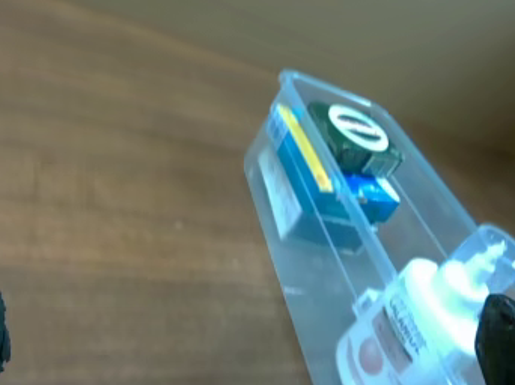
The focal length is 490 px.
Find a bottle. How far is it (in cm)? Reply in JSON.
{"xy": [405, 346], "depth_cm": 24.3}
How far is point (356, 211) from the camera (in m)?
0.30
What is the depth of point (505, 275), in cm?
24.8
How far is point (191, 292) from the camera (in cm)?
31.8
